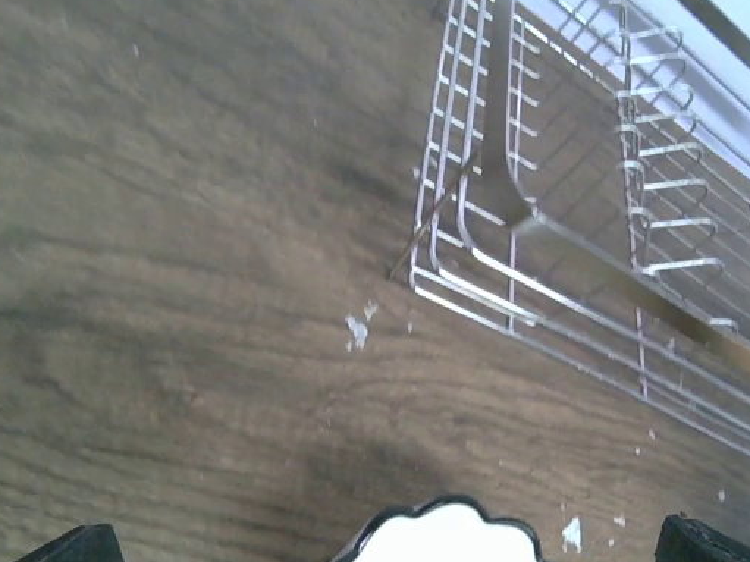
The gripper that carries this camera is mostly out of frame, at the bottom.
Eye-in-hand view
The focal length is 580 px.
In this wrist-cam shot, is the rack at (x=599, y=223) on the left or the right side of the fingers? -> From what I can see, right.
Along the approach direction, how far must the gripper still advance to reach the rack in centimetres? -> 36.7 centimeters from the fingertips.
